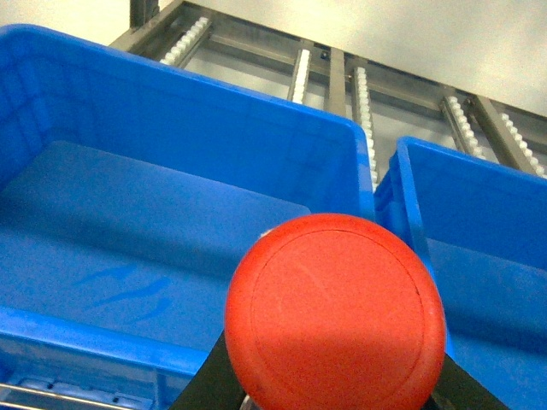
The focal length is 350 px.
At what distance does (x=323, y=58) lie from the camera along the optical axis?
0.96 meters

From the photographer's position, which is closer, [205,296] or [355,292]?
[355,292]

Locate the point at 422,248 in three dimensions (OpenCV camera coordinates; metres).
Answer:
(0.132, 0.036, 0.316)

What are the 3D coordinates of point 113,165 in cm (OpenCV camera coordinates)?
(-23.3, -6.4, 48.3)

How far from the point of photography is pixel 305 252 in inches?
2.51

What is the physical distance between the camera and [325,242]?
2.55 inches

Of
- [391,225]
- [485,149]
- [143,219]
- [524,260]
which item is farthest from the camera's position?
[485,149]

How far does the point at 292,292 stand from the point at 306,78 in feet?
2.89

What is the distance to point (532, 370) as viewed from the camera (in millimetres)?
452

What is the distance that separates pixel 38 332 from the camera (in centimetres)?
18.6

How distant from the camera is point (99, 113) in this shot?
0.45m

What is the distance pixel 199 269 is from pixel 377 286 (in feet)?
1.26

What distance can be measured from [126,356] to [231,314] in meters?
0.16

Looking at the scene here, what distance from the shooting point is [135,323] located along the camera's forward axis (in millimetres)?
364

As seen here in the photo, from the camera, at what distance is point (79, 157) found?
0.47 metres

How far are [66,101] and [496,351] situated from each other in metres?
0.66

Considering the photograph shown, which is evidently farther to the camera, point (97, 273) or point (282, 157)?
point (282, 157)
